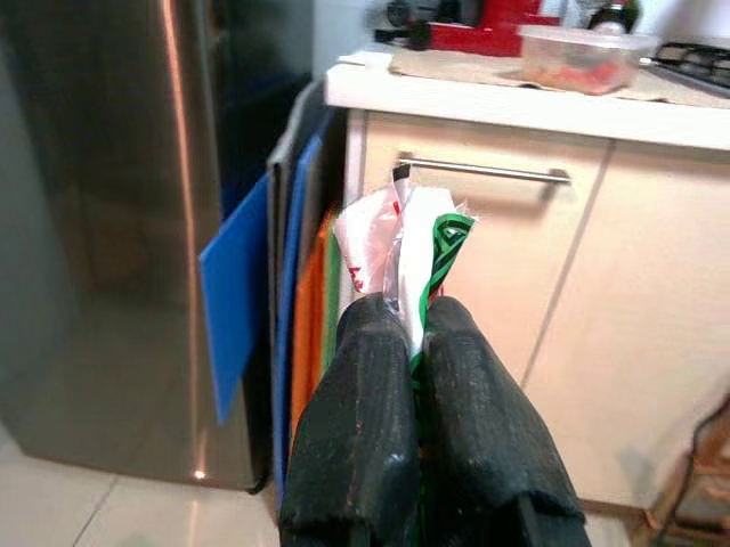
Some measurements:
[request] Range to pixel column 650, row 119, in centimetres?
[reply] approx. 52.1 cm
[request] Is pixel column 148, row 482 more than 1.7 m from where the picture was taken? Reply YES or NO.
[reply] NO
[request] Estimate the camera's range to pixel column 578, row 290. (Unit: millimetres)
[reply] approx. 654 mm
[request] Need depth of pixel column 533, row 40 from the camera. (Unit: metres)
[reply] approx. 0.531 m
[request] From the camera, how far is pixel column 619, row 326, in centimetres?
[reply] approx. 67.9 cm
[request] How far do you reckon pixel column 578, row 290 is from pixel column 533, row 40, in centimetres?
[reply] approx. 33.4 cm
